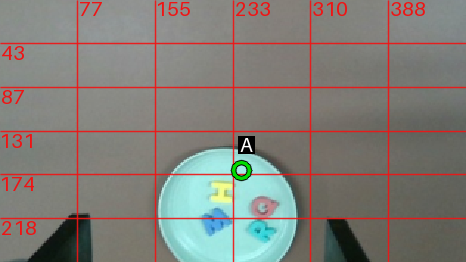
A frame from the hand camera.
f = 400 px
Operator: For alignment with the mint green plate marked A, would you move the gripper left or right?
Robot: right
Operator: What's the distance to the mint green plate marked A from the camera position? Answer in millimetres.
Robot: 578 mm
